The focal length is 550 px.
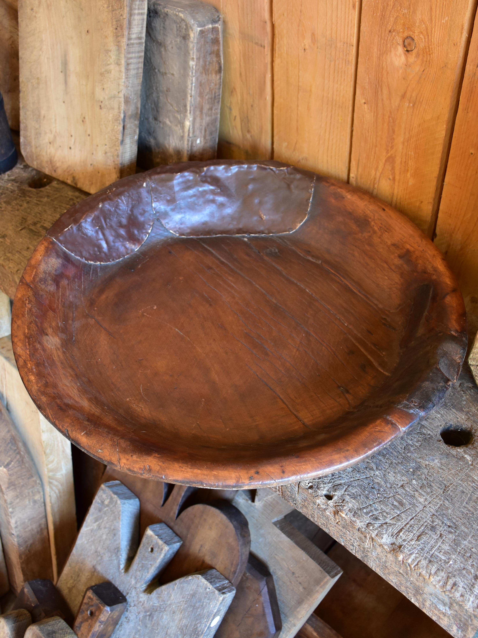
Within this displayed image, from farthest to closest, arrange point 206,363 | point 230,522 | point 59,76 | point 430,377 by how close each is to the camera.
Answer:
point 59,76
point 230,522
point 206,363
point 430,377

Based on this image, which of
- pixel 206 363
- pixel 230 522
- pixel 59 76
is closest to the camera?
pixel 206 363

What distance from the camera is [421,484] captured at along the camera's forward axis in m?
0.66

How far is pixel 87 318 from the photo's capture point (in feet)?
2.55

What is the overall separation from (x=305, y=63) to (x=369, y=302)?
43cm

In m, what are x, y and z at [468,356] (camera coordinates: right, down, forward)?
(0.32, 0.05, 0.76)

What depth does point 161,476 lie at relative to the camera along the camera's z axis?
53cm

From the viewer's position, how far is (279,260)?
0.88m

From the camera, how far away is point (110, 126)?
1.07 meters

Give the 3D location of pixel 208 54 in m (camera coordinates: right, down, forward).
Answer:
(-0.05, -0.48, 1.00)

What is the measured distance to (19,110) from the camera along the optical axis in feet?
4.58

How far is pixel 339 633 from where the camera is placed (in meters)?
1.05

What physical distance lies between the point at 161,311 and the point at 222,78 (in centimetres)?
54

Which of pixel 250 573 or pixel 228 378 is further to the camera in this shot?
pixel 250 573

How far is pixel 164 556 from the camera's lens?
0.98 m

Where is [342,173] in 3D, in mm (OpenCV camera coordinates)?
(182, -257, 971)

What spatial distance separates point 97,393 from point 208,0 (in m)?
0.78

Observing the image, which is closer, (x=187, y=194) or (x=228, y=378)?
(x=228, y=378)

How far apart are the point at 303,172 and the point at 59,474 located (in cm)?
84

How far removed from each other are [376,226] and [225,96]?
45cm

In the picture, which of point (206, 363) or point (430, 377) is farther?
point (206, 363)

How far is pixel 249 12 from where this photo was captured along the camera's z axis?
3.14 ft

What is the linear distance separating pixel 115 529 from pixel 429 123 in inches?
35.3
